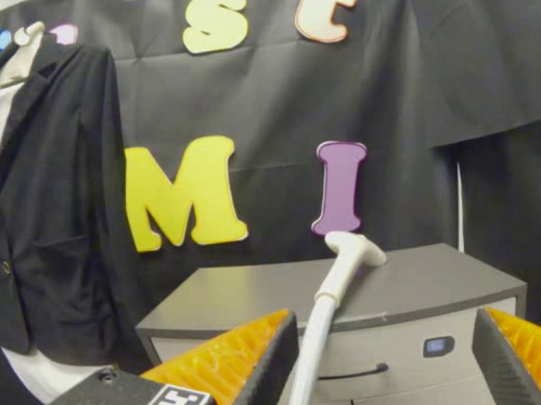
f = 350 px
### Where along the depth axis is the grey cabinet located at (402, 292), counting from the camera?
approx. 0.447 metres

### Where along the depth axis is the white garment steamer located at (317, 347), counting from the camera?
approx. 0.350 metres

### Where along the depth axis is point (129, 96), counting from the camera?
approx. 0.899 metres

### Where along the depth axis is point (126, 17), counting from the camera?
approx. 0.885 metres

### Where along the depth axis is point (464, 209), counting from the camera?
approx. 0.858 metres

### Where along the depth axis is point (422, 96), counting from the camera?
approx. 0.880 metres

